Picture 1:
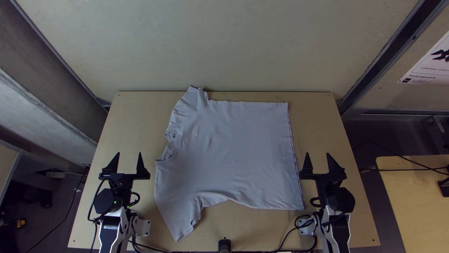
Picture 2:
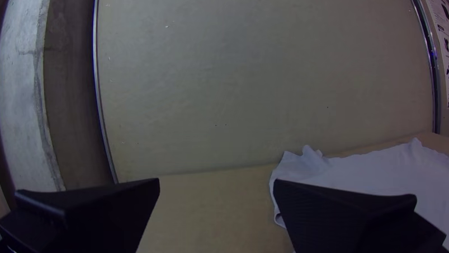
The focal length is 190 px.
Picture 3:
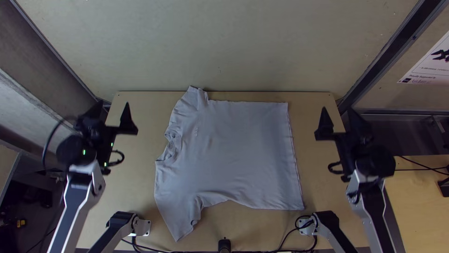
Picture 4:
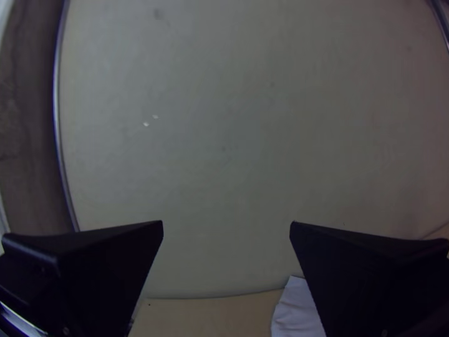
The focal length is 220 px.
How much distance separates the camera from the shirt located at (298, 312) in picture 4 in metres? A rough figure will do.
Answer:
0.39
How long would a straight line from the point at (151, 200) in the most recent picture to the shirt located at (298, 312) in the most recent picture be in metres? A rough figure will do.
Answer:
0.44
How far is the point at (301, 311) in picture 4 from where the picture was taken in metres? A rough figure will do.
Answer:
0.39
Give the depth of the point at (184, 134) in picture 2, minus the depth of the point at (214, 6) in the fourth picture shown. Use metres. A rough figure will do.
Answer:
0.15
